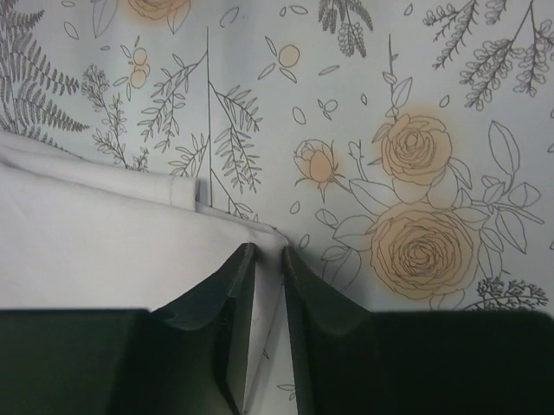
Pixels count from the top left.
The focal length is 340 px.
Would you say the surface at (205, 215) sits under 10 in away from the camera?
yes
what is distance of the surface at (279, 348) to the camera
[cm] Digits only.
15.9
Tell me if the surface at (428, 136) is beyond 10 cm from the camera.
yes
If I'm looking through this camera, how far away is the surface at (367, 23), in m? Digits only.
0.133
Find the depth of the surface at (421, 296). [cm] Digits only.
13.7
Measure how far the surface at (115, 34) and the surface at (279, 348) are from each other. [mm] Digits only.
174
